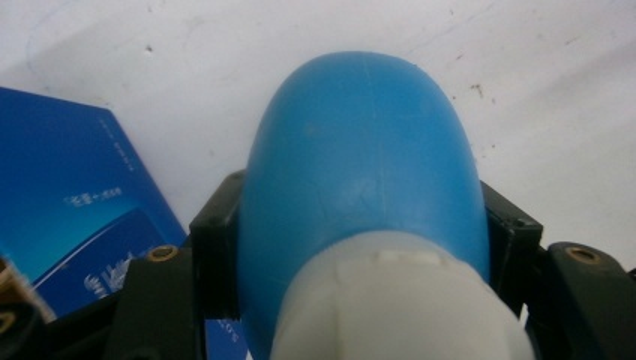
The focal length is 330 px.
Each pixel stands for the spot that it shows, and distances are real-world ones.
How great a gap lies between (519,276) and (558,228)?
309mm

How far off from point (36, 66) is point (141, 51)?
0.290 feet

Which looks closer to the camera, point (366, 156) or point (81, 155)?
point (366, 156)

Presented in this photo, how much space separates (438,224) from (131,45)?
30.3 centimetres

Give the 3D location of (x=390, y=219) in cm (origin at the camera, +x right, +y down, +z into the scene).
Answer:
(1.5, 0.8, 6.7)

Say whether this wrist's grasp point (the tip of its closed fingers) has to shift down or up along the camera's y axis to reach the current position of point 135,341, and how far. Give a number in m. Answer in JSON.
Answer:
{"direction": "down", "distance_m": 0.018}

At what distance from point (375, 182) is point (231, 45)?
0.26 m

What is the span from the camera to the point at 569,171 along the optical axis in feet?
1.03

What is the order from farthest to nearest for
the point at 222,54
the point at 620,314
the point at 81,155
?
the point at 222,54 > the point at 81,155 > the point at 620,314

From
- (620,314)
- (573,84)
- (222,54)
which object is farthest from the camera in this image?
(573,84)

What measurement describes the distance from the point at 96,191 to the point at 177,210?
92mm

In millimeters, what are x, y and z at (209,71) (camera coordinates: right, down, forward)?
(-95, -95, 282)

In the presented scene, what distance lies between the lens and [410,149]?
75mm

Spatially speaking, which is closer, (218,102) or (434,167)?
(434,167)

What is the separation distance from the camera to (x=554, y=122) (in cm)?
30.6

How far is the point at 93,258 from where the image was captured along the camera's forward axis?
0.573ft

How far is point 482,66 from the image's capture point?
295 millimetres

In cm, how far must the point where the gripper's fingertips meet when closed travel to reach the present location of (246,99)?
20.3

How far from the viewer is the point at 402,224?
68mm

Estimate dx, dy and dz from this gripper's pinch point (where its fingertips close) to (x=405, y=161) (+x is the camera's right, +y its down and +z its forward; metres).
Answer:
(0.010, -0.012, -0.040)

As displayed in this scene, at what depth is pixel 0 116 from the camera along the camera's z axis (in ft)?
0.55

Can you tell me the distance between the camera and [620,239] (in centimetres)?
32.6

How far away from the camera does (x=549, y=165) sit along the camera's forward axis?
31.1 centimetres

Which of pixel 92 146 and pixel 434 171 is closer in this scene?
pixel 434 171

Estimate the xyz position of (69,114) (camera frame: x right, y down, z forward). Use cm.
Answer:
(-17.1, -4.5, 22.2)

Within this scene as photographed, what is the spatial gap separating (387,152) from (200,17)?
0.27 meters

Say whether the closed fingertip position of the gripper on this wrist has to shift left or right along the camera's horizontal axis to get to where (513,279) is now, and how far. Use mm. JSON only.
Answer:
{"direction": "right", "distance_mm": 38}
